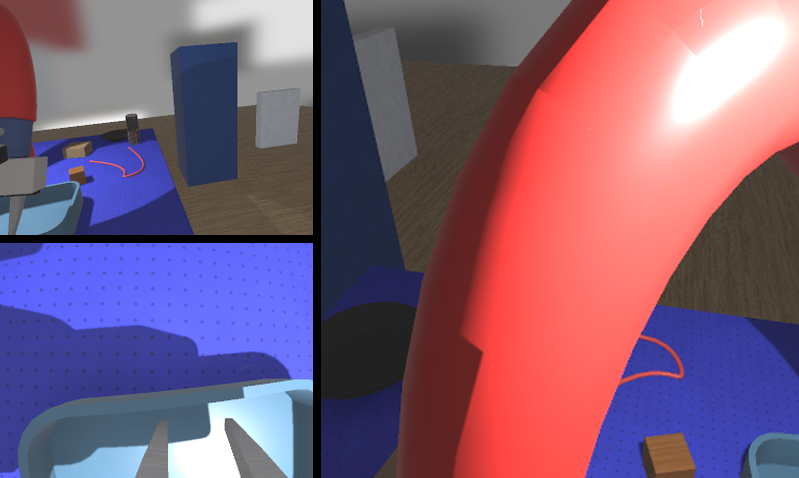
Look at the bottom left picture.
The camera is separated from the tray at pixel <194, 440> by 17.7 centimetres.
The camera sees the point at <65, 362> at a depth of 17.7 centimetres.
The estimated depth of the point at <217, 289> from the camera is 18.9 centimetres.
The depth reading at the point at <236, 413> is 18.1 centimetres.
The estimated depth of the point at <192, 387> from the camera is 18.3 centimetres.
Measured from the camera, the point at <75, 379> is 17.6 centimetres away.
